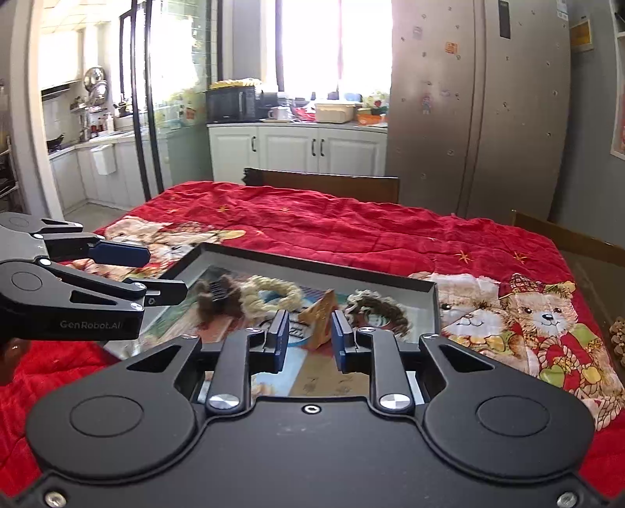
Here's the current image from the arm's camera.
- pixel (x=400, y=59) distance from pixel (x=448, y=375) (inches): 53.9
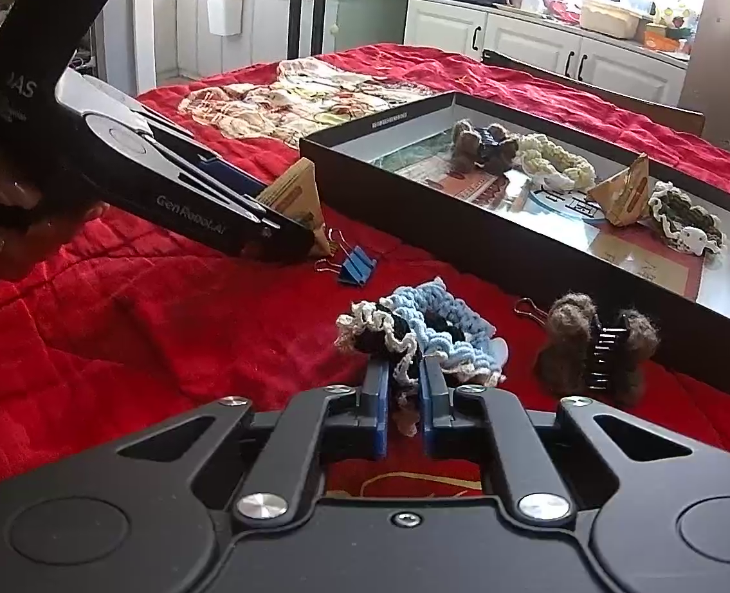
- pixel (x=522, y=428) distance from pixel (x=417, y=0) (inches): 91.4
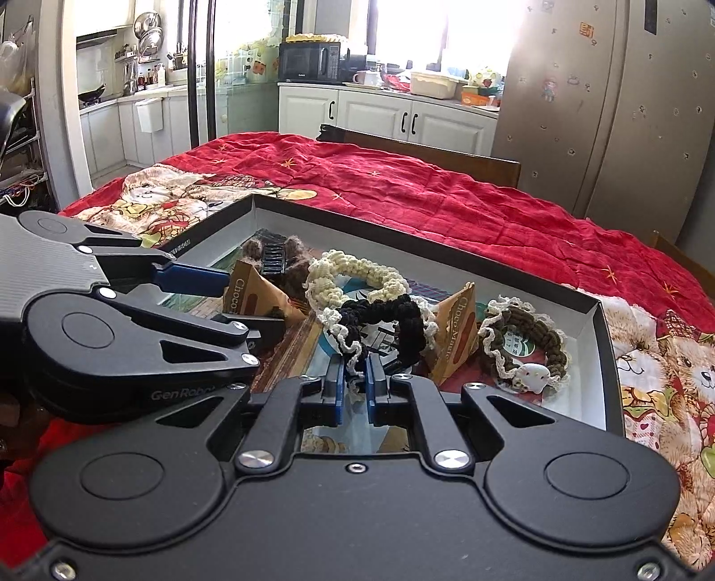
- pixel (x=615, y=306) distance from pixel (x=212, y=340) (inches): 13.1
